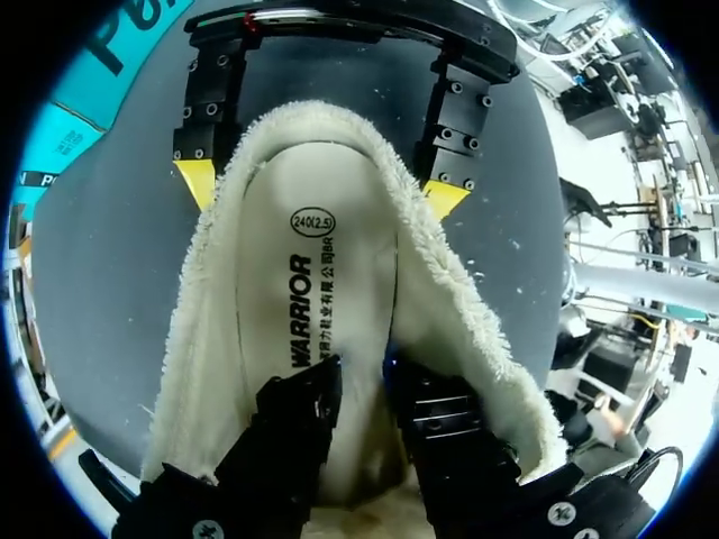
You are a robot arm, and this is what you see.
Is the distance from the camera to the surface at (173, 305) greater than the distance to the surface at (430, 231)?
Yep

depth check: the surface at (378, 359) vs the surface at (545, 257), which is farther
It would be the surface at (545, 257).

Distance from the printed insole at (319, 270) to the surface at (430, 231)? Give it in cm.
About 4.8 cm, straight-line.

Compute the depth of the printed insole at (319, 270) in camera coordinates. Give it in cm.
Approximately 9.5 cm.

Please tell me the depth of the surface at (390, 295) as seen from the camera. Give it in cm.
Its depth is about 10.0 cm.

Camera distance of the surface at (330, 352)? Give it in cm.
Somewhere near 10.1 cm.

